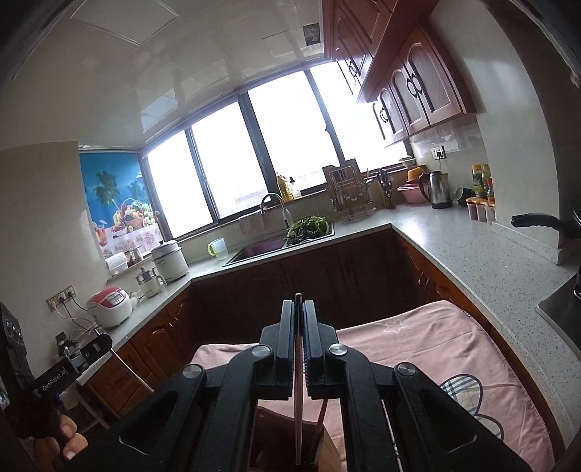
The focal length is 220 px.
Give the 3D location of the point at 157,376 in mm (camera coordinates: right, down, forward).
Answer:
(-801, 737, 956)

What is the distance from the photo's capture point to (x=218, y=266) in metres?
1.59

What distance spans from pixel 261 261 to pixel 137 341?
0.92 meters

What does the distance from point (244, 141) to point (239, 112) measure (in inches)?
12.90

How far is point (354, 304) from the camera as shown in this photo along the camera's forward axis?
141.7 cm

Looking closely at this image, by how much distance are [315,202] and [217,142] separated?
1.20 metres

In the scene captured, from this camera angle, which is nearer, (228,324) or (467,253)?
(467,253)

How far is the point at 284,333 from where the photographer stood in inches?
3.53

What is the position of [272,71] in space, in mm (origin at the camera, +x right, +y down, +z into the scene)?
(-219, -1675, 1608)

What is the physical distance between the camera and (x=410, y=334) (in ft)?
1.53

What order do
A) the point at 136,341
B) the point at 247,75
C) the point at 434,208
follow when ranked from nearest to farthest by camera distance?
the point at 136,341
the point at 434,208
the point at 247,75

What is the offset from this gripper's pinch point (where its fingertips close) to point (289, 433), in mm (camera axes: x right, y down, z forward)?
(-8, 198, 83)

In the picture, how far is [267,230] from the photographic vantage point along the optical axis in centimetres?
190.5

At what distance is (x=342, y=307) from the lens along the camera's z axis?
1440mm

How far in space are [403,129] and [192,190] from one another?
2.06 meters

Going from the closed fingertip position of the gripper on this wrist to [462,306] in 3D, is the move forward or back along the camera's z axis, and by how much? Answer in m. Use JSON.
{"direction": "forward", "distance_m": 0.382}

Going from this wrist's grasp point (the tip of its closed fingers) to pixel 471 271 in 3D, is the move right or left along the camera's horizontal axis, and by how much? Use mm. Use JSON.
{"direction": "right", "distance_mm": 508}

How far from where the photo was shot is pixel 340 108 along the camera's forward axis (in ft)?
5.67

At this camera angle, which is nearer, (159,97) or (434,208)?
(434,208)

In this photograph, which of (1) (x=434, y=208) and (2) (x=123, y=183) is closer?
(1) (x=434, y=208)

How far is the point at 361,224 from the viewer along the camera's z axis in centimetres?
140.1

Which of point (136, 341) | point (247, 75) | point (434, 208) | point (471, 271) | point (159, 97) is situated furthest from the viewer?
point (247, 75)

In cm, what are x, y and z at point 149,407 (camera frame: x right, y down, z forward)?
(-4.4, 4.8, 4.4)

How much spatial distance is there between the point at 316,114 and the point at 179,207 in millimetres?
1737

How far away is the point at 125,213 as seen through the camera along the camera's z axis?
171.8 centimetres

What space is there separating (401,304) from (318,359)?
148.3 centimetres

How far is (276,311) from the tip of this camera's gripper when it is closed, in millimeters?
1453
